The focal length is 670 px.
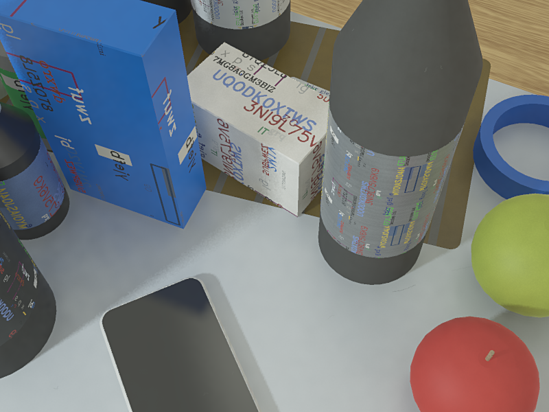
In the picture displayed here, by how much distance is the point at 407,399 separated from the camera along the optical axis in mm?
435

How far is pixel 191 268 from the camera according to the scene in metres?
0.49

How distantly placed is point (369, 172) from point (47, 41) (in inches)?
7.69

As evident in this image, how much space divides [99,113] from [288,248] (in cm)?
16.8

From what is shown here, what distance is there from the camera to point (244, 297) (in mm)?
476

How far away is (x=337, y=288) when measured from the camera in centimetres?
47.9

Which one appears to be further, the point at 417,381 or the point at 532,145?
the point at 532,145

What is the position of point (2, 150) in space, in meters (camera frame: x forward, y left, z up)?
(0.430, 0.174, 0.035)

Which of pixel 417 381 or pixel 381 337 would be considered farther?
pixel 381 337

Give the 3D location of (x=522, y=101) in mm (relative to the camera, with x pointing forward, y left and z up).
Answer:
(540, -199, 84)

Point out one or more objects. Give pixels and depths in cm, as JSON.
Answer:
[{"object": "box", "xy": [260, 127], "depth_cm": 47.2}]

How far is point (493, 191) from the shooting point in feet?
1.71

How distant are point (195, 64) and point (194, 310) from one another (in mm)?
242

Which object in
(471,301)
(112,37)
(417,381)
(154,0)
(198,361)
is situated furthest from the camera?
(154,0)

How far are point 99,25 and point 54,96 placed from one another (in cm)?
7.5

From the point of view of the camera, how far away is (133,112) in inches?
15.91

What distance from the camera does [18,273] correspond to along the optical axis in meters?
0.40

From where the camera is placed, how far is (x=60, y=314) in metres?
0.47
